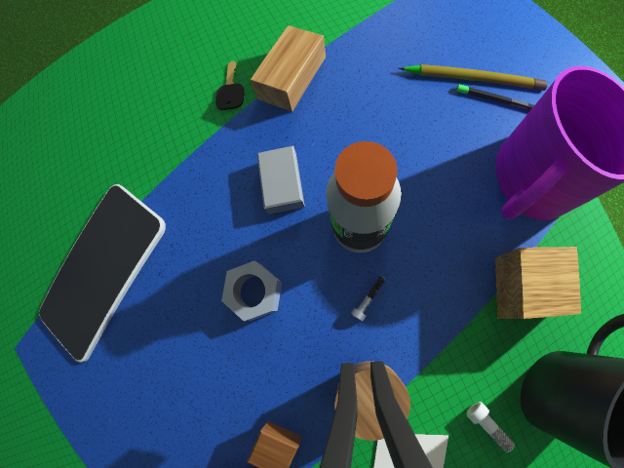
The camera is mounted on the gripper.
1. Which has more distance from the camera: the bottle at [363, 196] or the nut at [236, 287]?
nut
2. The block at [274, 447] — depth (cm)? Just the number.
23.7
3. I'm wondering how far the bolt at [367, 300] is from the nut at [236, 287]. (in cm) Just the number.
9.7
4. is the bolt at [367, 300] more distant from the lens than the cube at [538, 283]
Yes
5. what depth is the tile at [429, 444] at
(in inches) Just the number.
9.9
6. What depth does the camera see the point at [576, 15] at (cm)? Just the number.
122.8
